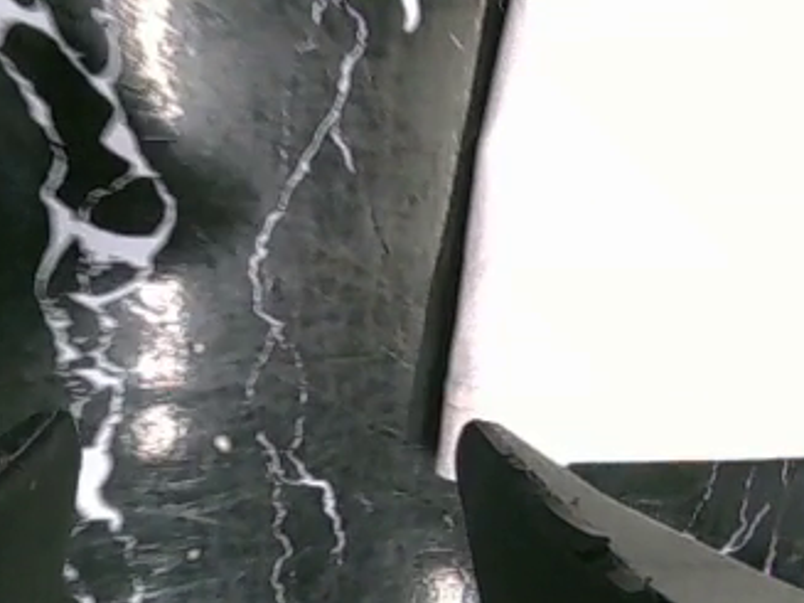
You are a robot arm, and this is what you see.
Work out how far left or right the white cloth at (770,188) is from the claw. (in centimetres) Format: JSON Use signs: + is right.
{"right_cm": 12.4}

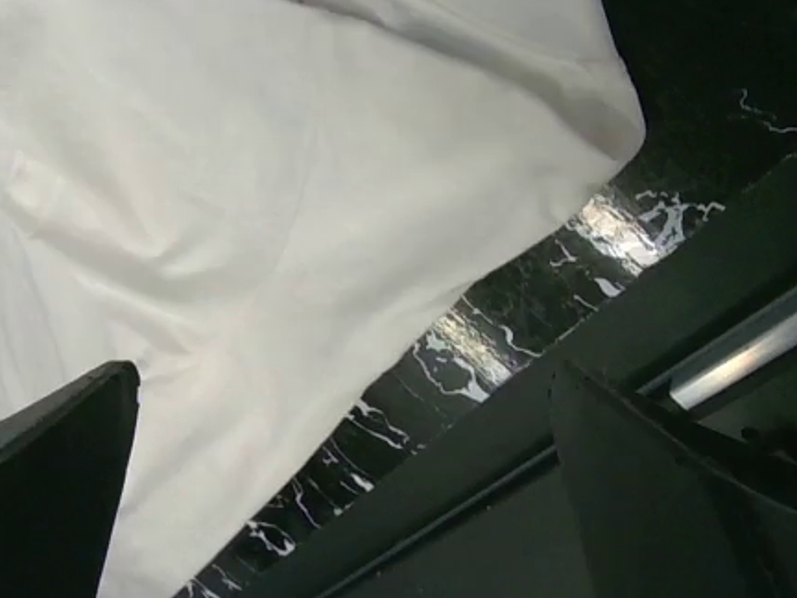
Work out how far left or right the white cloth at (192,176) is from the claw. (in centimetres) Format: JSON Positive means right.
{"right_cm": -7.4}

